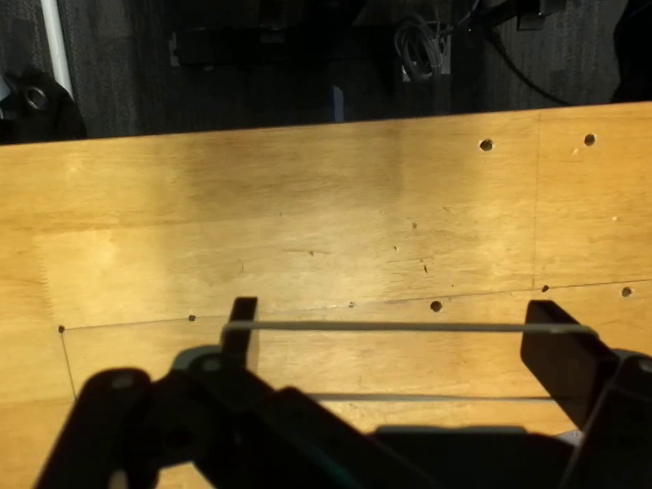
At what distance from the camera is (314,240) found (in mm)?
395

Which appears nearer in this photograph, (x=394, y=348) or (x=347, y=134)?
(x=347, y=134)

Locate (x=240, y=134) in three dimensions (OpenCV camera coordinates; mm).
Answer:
(-65, -83, 374)

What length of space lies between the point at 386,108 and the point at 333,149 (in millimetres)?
878

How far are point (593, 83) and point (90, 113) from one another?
121.1cm

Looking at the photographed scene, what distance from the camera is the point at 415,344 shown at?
0.424 metres

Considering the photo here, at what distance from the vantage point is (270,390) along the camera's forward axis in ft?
0.324

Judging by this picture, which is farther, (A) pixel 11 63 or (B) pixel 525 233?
(A) pixel 11 63

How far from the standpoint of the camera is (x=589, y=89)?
1248 mm

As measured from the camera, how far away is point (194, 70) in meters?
1.159

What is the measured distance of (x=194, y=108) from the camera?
3.870 ft

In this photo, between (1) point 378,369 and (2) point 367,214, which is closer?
(2) point 367,214

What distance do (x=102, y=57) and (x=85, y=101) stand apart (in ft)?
0.362

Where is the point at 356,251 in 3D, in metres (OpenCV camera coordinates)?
(0.024, 0.006, 0.400)

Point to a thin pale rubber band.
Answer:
[392, 327]

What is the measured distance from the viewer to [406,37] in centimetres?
110.9

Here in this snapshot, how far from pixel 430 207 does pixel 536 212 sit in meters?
0.085

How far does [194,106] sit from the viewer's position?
1.179 m
